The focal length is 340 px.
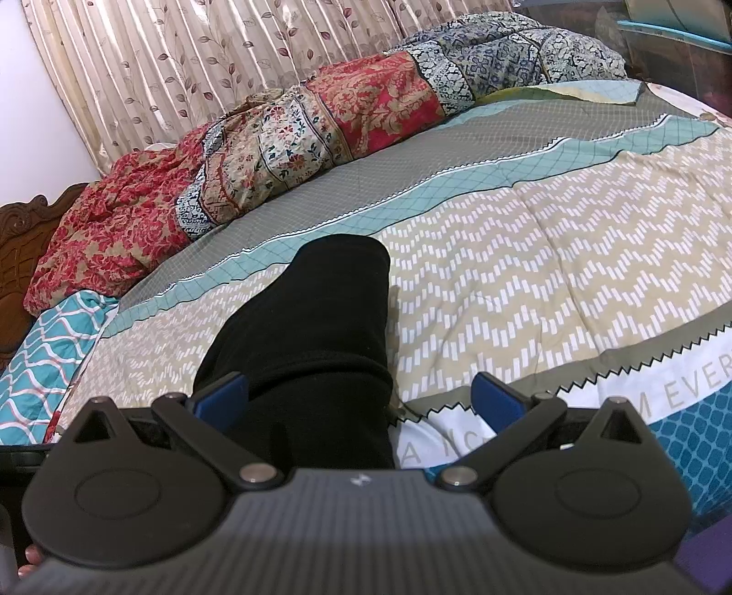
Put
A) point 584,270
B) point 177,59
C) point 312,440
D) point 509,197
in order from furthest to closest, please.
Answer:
1. point 177,59
2. point 509,197
3. point 584,270
4. point 312,440

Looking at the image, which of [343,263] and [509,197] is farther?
[509,197]

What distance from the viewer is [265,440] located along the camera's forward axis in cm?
16.2

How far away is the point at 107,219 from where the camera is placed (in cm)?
86.6

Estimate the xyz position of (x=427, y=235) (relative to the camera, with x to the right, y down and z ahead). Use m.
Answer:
(0.078, -0.067, 0.384)

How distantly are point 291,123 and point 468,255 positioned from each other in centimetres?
53.6

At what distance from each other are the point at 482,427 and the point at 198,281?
55.7cm

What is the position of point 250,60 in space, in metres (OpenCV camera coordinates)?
(-0.412, -0.890, 1.035)

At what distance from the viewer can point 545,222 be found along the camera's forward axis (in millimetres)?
305

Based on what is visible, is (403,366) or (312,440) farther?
(403,366)

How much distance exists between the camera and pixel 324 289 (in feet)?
0.788

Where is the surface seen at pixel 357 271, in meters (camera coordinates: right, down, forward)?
(-0.001, -0.018, 0.262)

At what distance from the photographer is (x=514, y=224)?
325 millimetres

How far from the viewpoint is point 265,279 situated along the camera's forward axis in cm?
48.0

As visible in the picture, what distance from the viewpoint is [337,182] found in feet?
2.079

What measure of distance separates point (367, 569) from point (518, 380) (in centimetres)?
20.4

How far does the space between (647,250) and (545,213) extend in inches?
4.76

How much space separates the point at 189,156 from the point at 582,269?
3.514ft

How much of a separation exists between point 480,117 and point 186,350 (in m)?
0.661

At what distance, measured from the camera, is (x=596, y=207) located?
0.937 ft

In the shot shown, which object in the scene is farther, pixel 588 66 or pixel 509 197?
pixel 588 66

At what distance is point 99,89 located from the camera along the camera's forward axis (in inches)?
38.09

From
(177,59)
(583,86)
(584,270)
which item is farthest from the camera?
(177,59)
